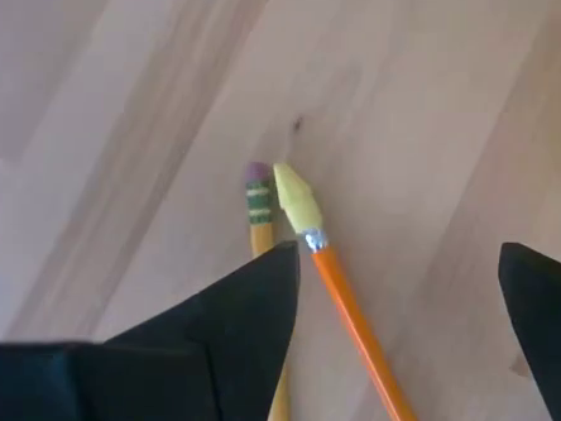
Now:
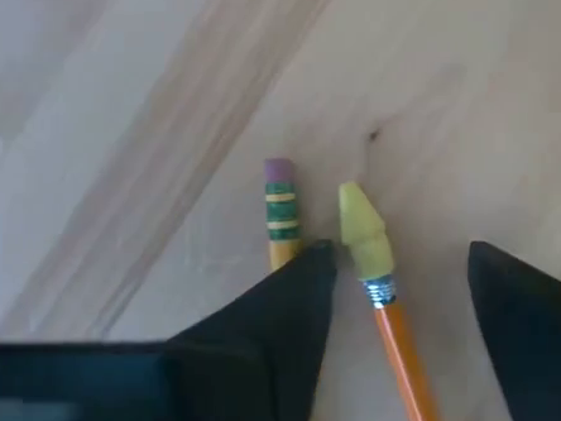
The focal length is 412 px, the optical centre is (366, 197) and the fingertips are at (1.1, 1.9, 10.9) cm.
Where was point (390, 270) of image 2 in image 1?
[319, 224]
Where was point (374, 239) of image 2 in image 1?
[302, 200]
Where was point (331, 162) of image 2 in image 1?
[269, 148]
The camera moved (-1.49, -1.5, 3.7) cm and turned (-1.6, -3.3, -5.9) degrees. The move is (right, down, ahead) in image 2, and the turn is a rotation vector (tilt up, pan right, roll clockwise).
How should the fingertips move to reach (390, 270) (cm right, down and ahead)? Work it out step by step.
In image 1: (319, 224)
Lens distortion: small
Corrected for the turn = (319, 224) rotated by (1.6, 3.3, 5.9) degrees = (341, 209)
Disparity in y = 209 - 270 = -61 px
Pixels from centre = 209 - 197 = 12 px
Depth = (focal length * move down - pixels from centre * move ahead) / disparity = (412 * (-1.5) - 12 * 3.7) / (-61) = (-618 - 44.4) / (-61) = -662.4 / (-61) = 10.9 cm
Right of the camera = (x - centre x) * depth / focal length = (390 - 366) * 10.9 / 412 = 0.6 cm
Down from the camera = (y - centre y) * depth / focal length = (270 - 197) * 10.9 / 412 = 1.9 cm
From the fingertips = (right, down, depth) - fingertips = (0.6, 1.9, 10.9) - (1.1, 1.9, 10.9) = (-0.5, 0.0, 0.0) cm
If I closed now, would that point be between the fingertips? yes
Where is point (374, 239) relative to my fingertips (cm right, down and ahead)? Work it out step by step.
In image 1: (302, 200)
Lens distortion: small
Corrected for the turn = (302, 200) rotated by (1.6, 3.3, 5.9) degrees = (327, 183)
Disparity in y = 183 - 239 = -56 px
Pixels from centre = 183 - 197 = -14 px
Depth = (focal length * move down - pixels from centre * move ahead) / disparity = (412 * (-1.5) - (-14) * 3.7) / (-56) = (-618 - (-51.8)) / (-56) = -566.2 / (-56) = 10.1 cm
Right of the camera = (x - centre x) * depth / focal length = (374 - 366) * 10.1 / 412 = 0.2 cm
Down from the camera = (y - centre y) * depth / focal length = (239 - 197) * 10.1 / 412 = 1.0 cm
From the fingertips = (right, down, depth) - fingertips = (0.2, 1.0, 10.1) - (1.1, 1.9, 10.9) = (-0.9, -0.9, -0.8) cm
If I closed now, would that point be between the fingertips? maybe
